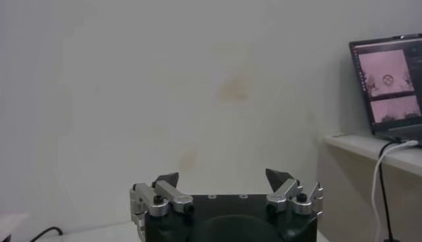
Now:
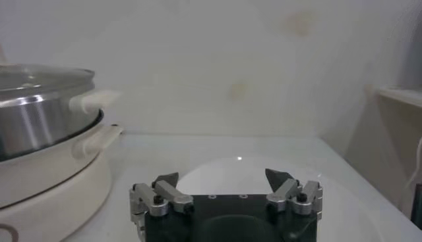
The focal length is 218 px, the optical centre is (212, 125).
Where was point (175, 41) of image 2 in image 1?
[112, 123]
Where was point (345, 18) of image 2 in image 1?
[276, 80]
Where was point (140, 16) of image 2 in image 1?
[71, 104]
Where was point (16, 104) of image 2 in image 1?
out of view
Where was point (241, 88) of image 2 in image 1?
[190, 160]
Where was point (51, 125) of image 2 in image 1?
out of view
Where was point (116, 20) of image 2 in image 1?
[44, 112]
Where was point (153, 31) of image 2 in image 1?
[87, 117]
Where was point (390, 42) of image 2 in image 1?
[321, 95]
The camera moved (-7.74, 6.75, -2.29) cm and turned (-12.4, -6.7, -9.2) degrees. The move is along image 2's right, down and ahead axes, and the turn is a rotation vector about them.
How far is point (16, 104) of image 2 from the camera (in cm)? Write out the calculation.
In image 1: out of view, so can't triangulate
Depth by eye ≈ 22.9 cm
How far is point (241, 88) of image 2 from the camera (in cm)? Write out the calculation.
In image 1: (190, 160)
Lens distortion: small
Corrected for the turn = (190, 160) rotated by (12.4, 6.7, 9.2) degrees = (214, 111)
Disparity in x = 214 − 241 = -27 px
Pixels from centre = 214 − 212 = 2 px
Depth = (focal length × move right − pixels from centre × move ahead) / disparity = (218 × (-7.74) − 2 × (-2.29)) / (-27) = (-1687.32 − (-4.58)) / (-27) = -1682.74 / (-27) = 62.3 cm
